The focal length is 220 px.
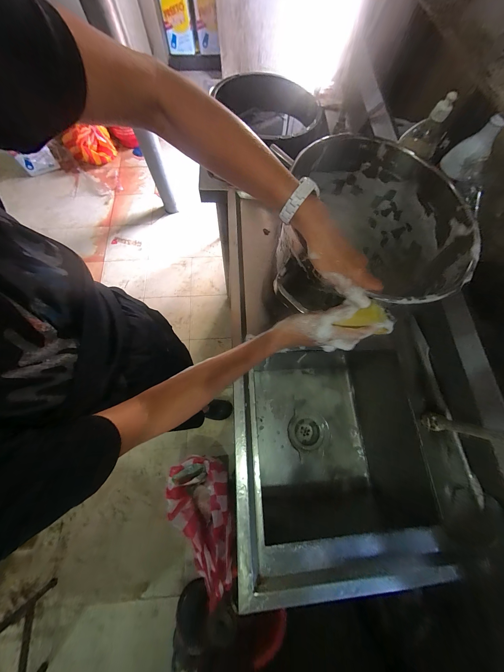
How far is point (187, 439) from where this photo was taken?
3.818 ft

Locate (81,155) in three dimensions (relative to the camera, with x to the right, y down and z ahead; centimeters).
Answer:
(-130.1, -137.6, 171.2)

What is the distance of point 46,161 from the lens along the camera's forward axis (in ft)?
5.459

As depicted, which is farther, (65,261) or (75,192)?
(75,192)

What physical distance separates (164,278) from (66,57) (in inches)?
56.78

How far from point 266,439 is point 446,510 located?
43.9 centimetres

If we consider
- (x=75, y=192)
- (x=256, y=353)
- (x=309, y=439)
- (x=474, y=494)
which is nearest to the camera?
(x=256, y=353)

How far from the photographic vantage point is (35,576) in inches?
39.48

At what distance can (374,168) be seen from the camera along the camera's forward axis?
0.422 m

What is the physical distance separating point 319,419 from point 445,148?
796mm

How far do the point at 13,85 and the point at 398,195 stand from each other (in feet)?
1.775

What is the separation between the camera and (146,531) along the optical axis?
40.79 inches

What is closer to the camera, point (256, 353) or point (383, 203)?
point (256, 353)

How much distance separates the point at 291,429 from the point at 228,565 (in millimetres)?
394

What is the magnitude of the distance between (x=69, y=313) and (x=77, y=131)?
217.4 centimetres

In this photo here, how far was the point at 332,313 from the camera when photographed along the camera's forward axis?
1.004 ft

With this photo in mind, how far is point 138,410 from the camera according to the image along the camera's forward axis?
0.296 m

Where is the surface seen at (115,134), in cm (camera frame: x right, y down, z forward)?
(-107.4, -158.6, 176.5)

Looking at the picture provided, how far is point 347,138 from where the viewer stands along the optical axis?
386mm

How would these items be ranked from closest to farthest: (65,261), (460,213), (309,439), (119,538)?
1. (65,261)
2. (460,213)
3. (309,439)
4. (119,538)

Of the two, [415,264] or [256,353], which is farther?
[415,264]

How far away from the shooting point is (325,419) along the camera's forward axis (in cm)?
74.4

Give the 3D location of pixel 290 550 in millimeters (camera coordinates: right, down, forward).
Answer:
(74, 410, 429)
